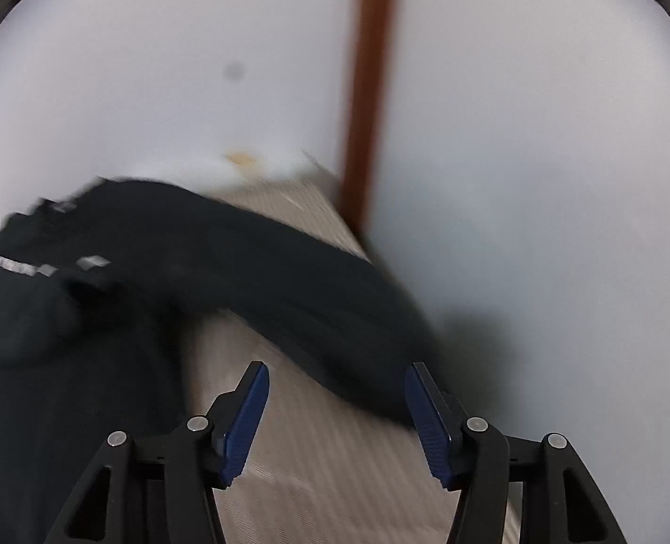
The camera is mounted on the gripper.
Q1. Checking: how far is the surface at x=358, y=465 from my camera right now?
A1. 16.9 centimeters

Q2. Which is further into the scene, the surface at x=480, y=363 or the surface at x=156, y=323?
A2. The surface at x=480, y=363

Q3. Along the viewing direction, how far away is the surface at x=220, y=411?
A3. 7.7 centimeters

